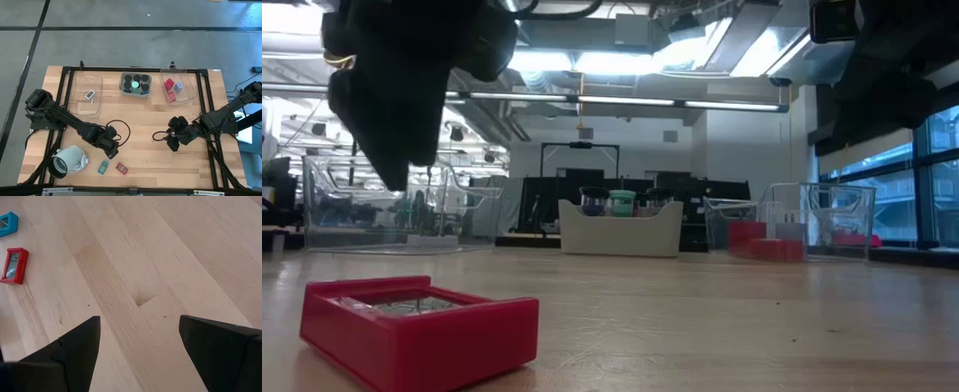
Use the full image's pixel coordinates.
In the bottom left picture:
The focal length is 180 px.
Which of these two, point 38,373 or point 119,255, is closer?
point 38,373

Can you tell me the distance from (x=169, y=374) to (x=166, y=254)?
0.147 meters

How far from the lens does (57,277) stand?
290 mm

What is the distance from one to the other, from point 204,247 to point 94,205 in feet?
0.617

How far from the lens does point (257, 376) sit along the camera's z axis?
5.5cm

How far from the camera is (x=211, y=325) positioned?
8.3cm

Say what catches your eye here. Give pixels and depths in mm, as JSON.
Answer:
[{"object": "teal rectangle", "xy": [2, 225], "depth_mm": 345}, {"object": "red rectangle", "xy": [14, 265], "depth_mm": 311}]

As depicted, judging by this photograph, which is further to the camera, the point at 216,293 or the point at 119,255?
the point at 119,255

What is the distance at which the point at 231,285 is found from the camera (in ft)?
0.694

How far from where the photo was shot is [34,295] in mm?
297

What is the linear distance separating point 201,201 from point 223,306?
0.141 m

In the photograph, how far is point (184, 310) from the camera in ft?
0.727

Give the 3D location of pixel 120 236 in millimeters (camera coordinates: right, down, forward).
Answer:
(-15, -85, 271)

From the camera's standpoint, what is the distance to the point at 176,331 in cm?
21.9

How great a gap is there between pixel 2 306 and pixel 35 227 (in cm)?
15.3

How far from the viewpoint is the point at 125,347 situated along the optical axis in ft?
0.765

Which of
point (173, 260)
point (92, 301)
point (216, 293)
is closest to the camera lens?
point (216, 293)

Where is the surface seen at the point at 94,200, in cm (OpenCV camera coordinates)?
(-6.0, -15.4, 30.1)
